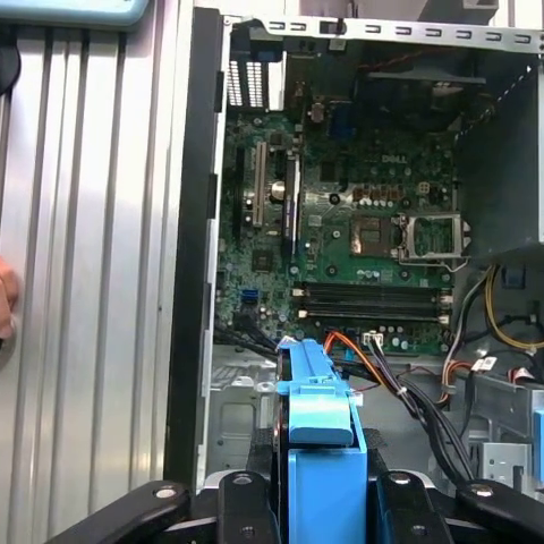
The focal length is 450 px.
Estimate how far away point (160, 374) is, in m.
0.465
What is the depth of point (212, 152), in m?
0.308
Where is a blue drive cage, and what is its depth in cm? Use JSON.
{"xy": [328, 448], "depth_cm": 12.2}
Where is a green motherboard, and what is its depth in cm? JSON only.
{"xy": [317, 197], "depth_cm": 46.6}
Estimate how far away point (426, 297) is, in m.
0.452
